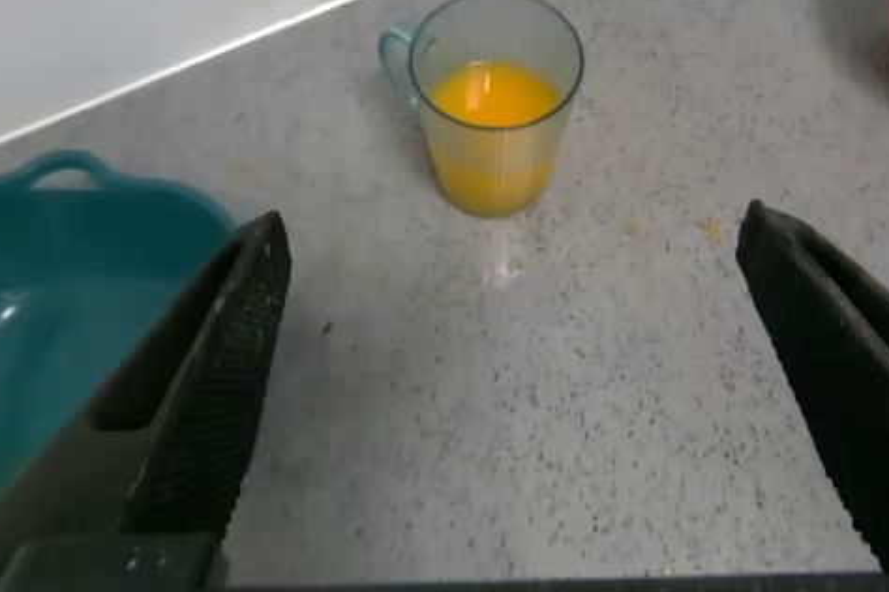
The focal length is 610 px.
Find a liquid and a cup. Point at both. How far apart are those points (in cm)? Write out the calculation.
Liquid: pixel (494, 163), depth ≈ 30.1 cm
Cup: pixel (499, 29), depth ≈ 31.5 cm
Offset in the image plane ≈ 7.3 cm
Depth offset = 31.5 - 30.1 = 1.4 cm
Straight-line distance = sqrt(offset in the image plane^2 + depth offset^2) = sqrt(7.3^2 + 1.4^2) = 7.4 cm
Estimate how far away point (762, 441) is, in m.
0.32
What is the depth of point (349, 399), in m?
0.33
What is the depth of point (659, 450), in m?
0.32
